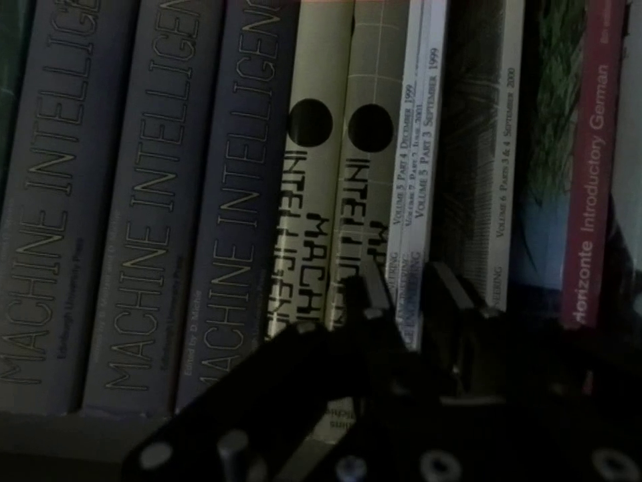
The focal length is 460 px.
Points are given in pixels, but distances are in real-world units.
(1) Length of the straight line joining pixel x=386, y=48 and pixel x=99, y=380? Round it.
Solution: From pixel x=386, y=48 to pixel x=99, y=380 it is 0.21 m.
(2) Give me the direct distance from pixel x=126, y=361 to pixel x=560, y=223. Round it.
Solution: The distance from pixel x=126, y=361 to pixel x=560, y=223 is 0.20 m.
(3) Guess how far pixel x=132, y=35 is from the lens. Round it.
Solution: In this image, the depth of pixel x=132, y=35 is roughly 0.21 m.
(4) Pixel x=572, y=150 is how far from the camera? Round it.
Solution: The distance between the lens and pixel x=572, y=150 is 0.18 m.
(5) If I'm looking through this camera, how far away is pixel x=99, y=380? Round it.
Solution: Looking through the camera, pixel x=99, y=380 is about 0.21 m away.
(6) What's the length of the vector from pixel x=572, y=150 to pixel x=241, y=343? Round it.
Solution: Between pixel x=572, y=150 and pixel x=241, y=343, the distance is 0.17 m.
